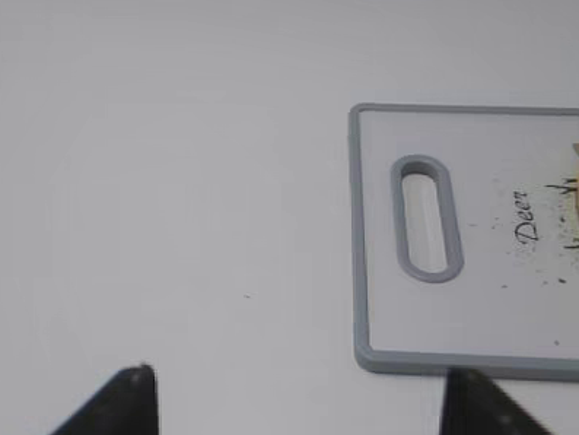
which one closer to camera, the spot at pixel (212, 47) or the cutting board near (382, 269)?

The cutting board near (382, 269).

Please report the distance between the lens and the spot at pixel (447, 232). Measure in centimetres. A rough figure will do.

46 centimetres.

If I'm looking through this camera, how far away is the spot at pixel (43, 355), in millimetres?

399 millimetres.

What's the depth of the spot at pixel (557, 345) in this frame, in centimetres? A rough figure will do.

40 centimetres.

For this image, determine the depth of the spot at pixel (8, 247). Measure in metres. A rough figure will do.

0.45 metres.

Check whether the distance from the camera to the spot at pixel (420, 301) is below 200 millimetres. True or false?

False.

